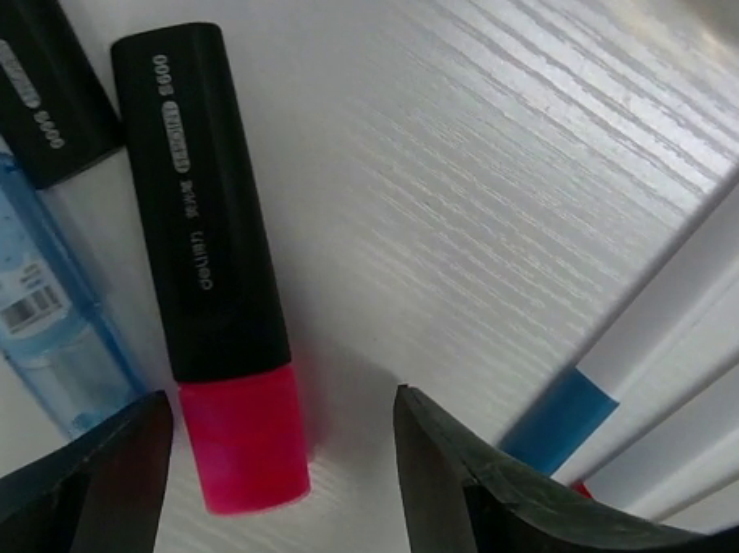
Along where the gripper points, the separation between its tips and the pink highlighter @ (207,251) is 1.6 cm.
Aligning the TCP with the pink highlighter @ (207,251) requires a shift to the left.
